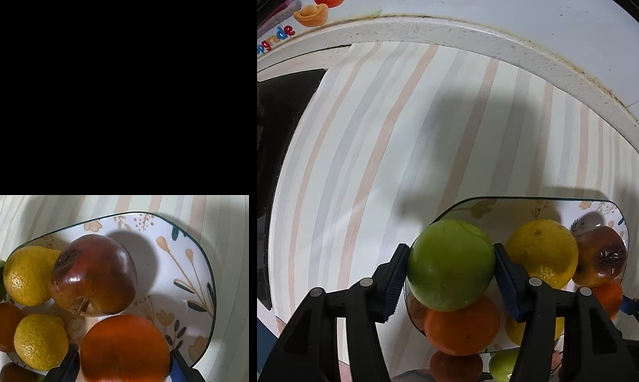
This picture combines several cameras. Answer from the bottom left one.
the dark red fruit at [94, 274] measured width - 6.1cm.
3D distance between the brown fruit at [15, 377] and the dark red fruit at [94, 274] - 18.2cm.
the dark red fruit at [94, 274] camera depth - 10.1cm.
